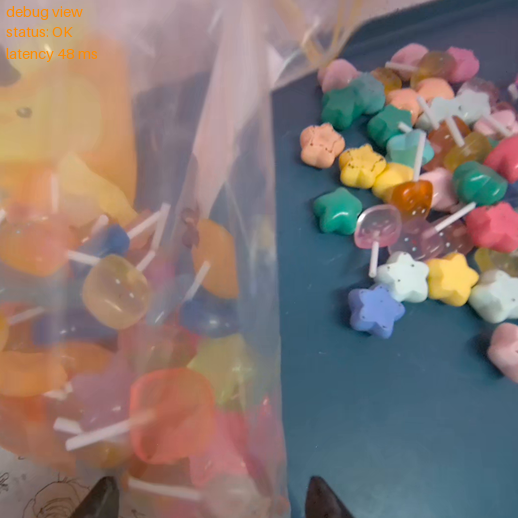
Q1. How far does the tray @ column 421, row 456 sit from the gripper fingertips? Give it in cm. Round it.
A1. 9

